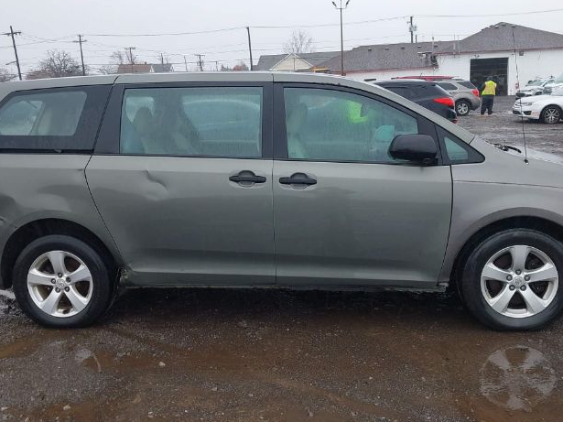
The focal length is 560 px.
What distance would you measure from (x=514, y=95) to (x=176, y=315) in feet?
157

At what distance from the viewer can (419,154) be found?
143 inches

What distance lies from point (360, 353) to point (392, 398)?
1.75ft

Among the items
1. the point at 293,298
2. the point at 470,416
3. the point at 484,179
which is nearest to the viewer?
the point at 470,416

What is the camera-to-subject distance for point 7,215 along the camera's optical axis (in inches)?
153

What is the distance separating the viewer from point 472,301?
3.84m

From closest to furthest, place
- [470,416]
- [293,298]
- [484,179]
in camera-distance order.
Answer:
[470,416] < [484,179] < [293,298]

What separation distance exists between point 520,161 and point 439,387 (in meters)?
1.66

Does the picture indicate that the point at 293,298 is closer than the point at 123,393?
No

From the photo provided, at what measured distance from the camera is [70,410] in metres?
3.08

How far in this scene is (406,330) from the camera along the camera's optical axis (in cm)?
399

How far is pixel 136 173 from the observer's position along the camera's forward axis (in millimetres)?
3806

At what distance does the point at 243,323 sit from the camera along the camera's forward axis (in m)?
4.17

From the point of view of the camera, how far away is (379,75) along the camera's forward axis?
178ft

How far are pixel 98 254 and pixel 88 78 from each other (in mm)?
1320

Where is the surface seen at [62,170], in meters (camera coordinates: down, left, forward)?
(-0.28, 1.53, 3.85)

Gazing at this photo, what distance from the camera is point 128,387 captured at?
3.30 meters

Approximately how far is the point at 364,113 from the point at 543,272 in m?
1.61

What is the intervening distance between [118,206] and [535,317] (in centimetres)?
296

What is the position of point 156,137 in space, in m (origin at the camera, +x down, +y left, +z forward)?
(-0.52, 0.89, 3.91)

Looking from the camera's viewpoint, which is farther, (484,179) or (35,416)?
(484,179)

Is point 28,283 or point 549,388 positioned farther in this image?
point 28,283

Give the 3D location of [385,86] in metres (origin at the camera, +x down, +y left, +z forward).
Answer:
(-2.34, -1.96, 10.42)
